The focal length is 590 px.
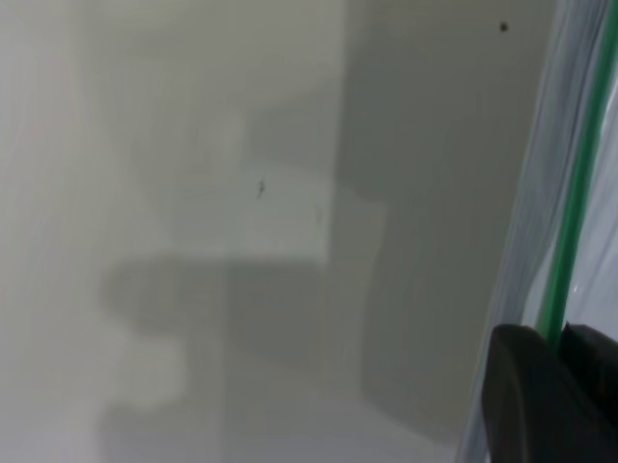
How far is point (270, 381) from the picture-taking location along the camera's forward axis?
0.268 metres

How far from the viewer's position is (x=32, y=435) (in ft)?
0.828

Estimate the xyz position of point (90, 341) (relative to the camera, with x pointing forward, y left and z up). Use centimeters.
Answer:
(25.8, 9.7, -4.5)

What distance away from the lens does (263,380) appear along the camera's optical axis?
26.7 centimetres

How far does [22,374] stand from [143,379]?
0.050 m

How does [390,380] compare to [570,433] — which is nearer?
[570,433]

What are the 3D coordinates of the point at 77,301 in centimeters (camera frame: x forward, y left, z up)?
(25.8, 10.3, -2.7)

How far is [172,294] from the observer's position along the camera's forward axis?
10.40 inches

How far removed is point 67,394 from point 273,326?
0.302ft

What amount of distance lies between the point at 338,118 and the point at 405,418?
14.4 cm

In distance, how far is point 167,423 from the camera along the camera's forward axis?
0.260 metres

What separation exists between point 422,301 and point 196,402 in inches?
4.44

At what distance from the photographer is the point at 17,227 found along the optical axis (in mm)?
258

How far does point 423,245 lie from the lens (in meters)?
0.280

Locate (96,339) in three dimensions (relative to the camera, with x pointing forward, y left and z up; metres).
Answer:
(0.258, 0.095, -0.044)

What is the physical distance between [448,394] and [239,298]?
107mm

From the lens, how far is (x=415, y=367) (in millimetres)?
277

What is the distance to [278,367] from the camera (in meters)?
0.269

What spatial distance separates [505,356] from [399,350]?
0.549 feet

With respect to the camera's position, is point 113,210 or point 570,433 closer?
point 570,433

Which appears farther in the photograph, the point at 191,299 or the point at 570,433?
the point at 191,299
